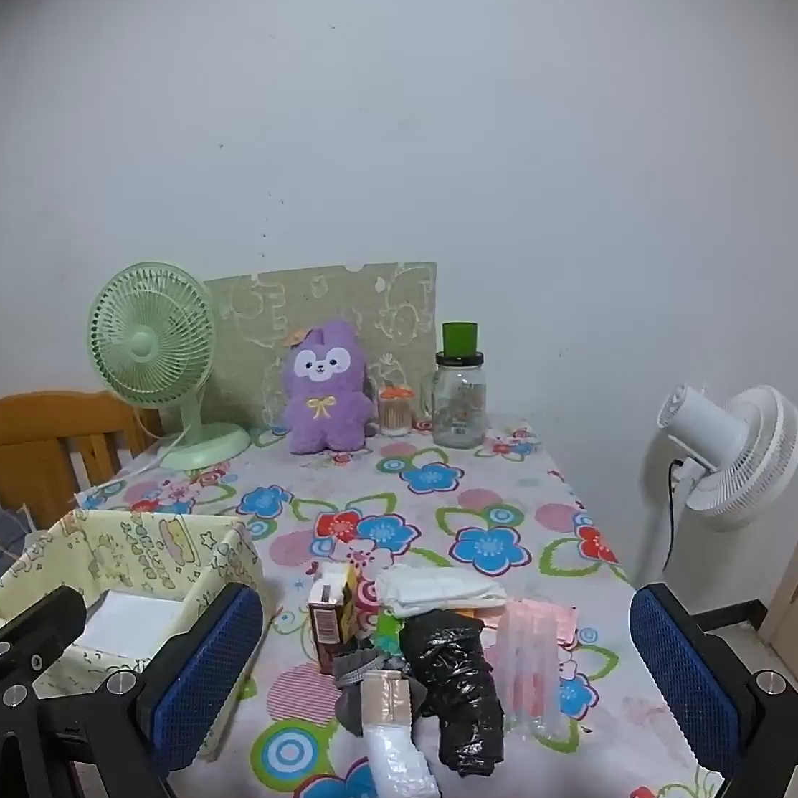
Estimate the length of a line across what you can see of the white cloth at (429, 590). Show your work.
Real size ≈ 9.6 cm
Endpoints: (376, 590), (504, 590)
Size in the image = 504 - 376 = 128 px
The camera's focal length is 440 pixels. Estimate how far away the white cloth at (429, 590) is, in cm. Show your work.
Depth = focal length * real size / size in the image = 440 * 9.6 / 128 = 33.0 cm
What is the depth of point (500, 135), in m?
0.599
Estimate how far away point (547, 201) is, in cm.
65.3
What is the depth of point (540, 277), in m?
0.709
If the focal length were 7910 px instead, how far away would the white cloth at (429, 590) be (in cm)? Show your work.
Depth = focal length * real size / size in the image = 7910 * 9.6 / 128 = 593.2 cm
